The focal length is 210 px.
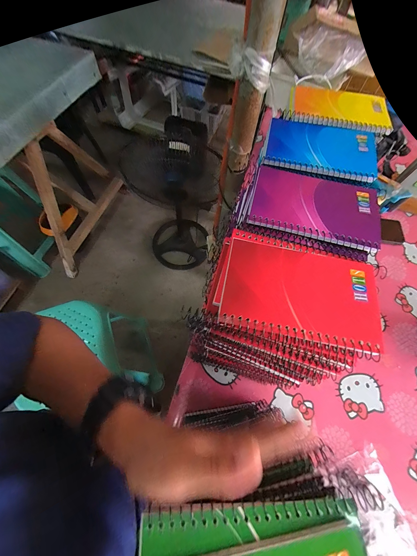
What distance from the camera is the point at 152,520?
0.125 m

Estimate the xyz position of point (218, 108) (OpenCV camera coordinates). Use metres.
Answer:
(0.078, -1.358, 1.688)

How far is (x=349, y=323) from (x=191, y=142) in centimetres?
125.3

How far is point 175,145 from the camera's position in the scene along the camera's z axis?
2.345 ft

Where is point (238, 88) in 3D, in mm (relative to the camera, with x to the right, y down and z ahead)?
(67, -424, 472)

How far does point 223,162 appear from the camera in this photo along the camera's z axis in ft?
2.125

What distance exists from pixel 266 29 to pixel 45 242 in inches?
54.33

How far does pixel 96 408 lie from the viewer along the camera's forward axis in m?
0.181

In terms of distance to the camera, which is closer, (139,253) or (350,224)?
(350,224)

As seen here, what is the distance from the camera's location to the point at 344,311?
7.02 inches

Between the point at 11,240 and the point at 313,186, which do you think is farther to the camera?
the point at 11,240

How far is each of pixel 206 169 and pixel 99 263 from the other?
37.42 inches

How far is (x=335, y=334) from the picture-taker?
17.0cm

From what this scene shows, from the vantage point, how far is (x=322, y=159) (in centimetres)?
25.4

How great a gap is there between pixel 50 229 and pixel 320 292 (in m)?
1.447

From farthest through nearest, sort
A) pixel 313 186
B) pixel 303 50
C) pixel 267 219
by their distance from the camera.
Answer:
pixel 303 50, pixel 313 186, pixel 267 219

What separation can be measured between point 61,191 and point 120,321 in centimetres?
83.0

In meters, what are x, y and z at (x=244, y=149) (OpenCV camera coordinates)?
(0.098, -0.350, 0.573)

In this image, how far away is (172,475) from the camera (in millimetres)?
130

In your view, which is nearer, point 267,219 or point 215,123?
point 267,219

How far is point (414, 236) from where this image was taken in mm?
558

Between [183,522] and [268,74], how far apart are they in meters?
0.665

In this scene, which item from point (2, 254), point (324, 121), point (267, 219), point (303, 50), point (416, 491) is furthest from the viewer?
point (2, 254)
